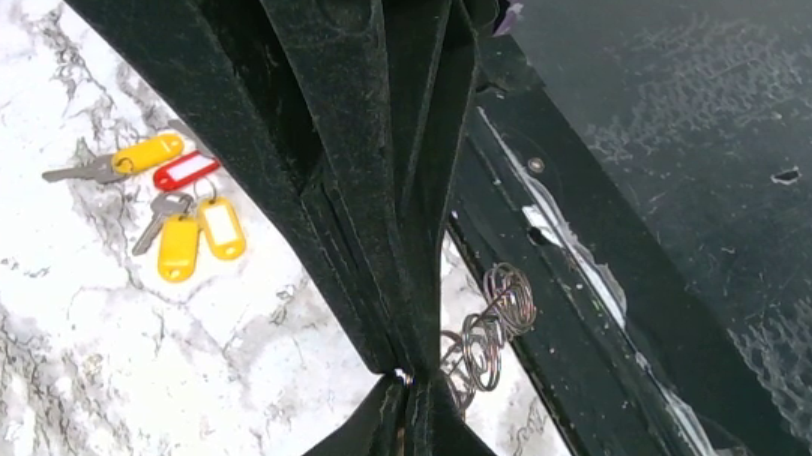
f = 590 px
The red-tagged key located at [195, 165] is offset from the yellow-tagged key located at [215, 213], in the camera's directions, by 2.1 cm to the left, 3.6 cm up and 1.8 cm forward.
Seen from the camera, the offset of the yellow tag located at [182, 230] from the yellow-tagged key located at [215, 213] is 1.8 cm to the left, 1.2 cm down and 0.9 cm back.
